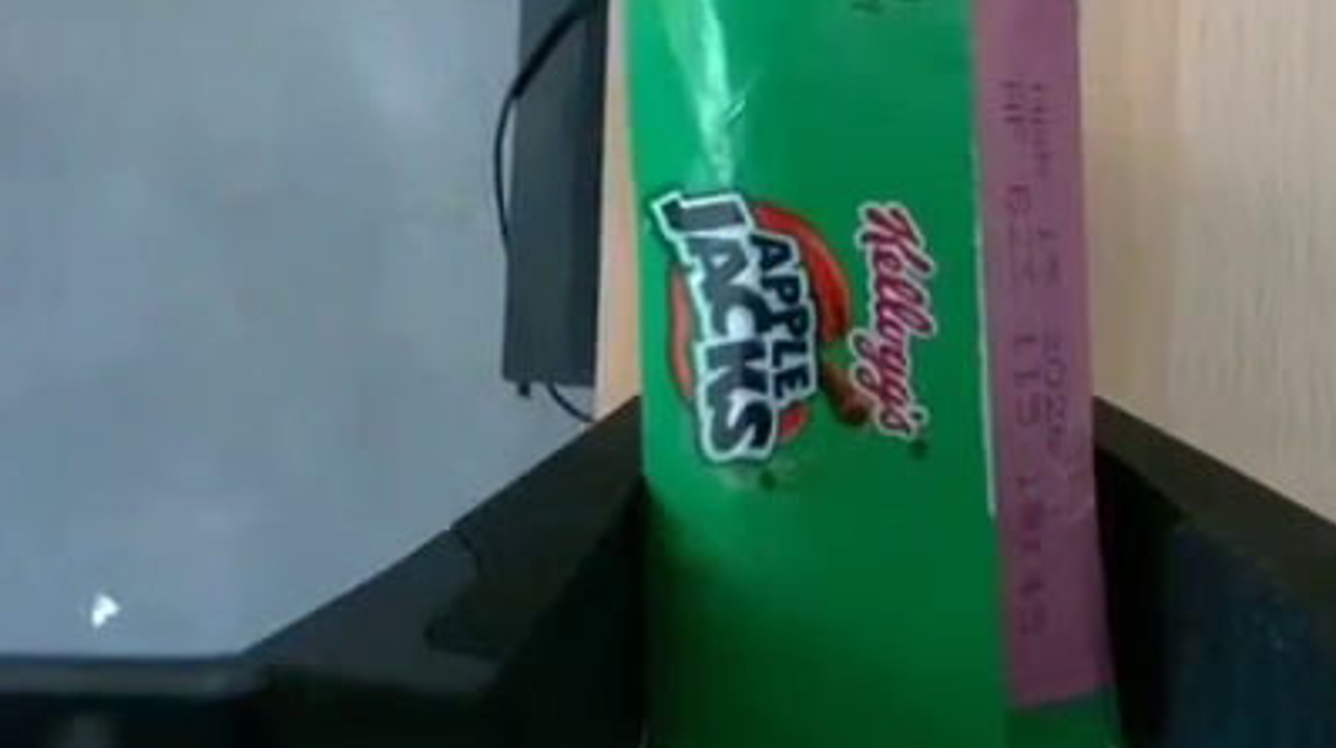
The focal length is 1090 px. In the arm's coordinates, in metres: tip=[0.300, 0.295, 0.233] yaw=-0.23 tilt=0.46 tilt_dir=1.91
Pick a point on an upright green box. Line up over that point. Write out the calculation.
Upright green box: at (854, 300)
Going straight down, the gripper lands at: (879, 446)
Error right in the picture ≈ 0.004 m
Error up in the picture ≈ 0.014 m
Picture right, in the arm's axes = (cos(yaw), sin(yaw)) = (cos(-0.23), sin(-0.23)) = (0.974, -0.228)
Picture up, in the arm's axes = (-sin(yaw), cos(yaw)) = (0.228, 0.974)
Move = error right * picture right + error up * picture up = 0.004 * (0.974, -0.228) + 0.014 * (0.228, 0.974) = (0.007, 0.013) m
Target = tip + move = (0.300, 0.295) + (0.007, 0.013) = (0.307, 0.308) m
Length of the move = sqrt(0.007^2 + 0.013^2) = 0.015 m
Lined up to begin with (within 0.02 m)? 0.015 < 0.02, so yes
